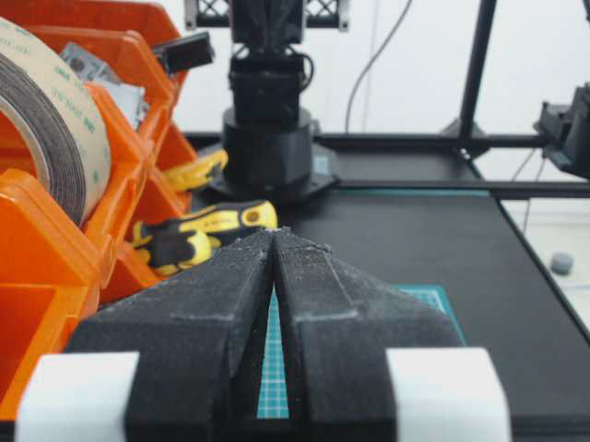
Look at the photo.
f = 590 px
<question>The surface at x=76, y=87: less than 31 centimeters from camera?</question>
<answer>Yes</answer>
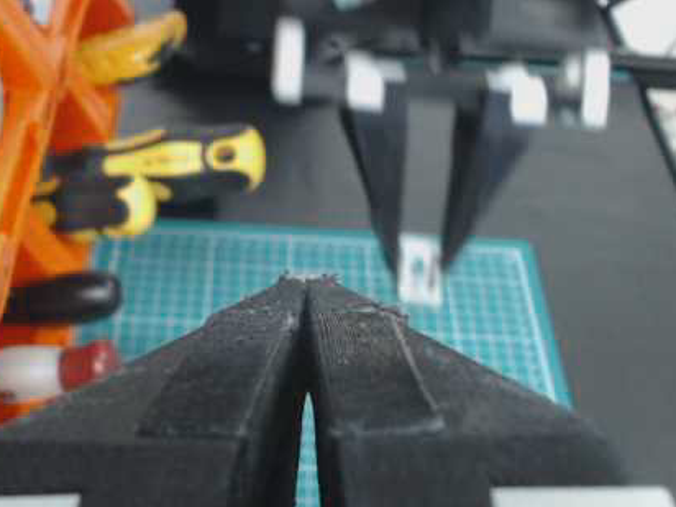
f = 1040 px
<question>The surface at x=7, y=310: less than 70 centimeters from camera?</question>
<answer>Yes</answer>
